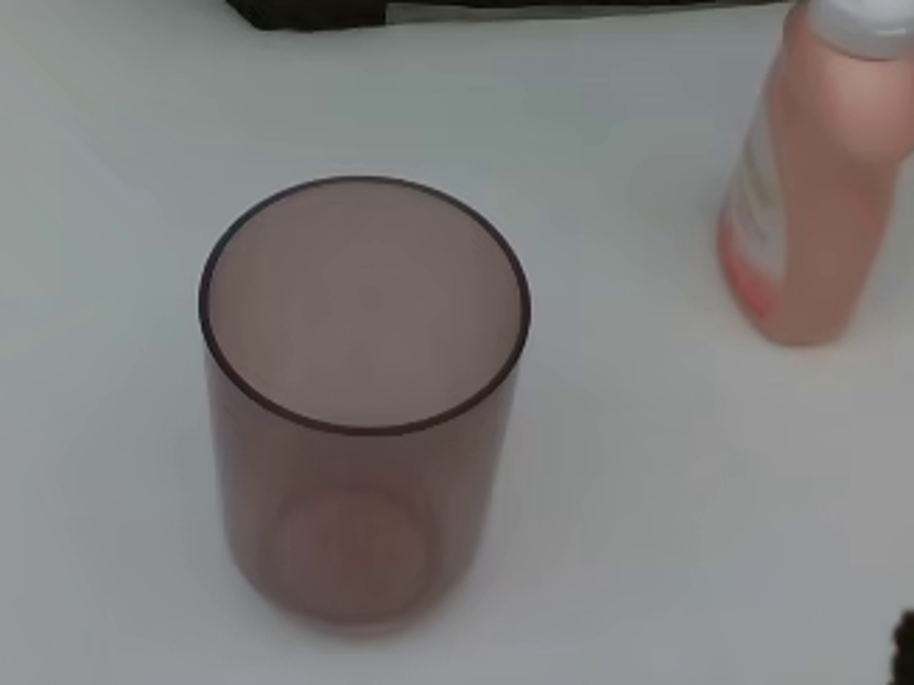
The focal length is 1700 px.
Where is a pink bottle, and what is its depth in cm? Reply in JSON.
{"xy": [845, 104], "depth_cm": 41.3}
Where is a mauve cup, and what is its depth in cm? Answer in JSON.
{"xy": [364, 306], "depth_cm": 39.9}
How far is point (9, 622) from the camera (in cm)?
41.2
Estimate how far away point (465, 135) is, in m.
0.523
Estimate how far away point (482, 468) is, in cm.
36.7
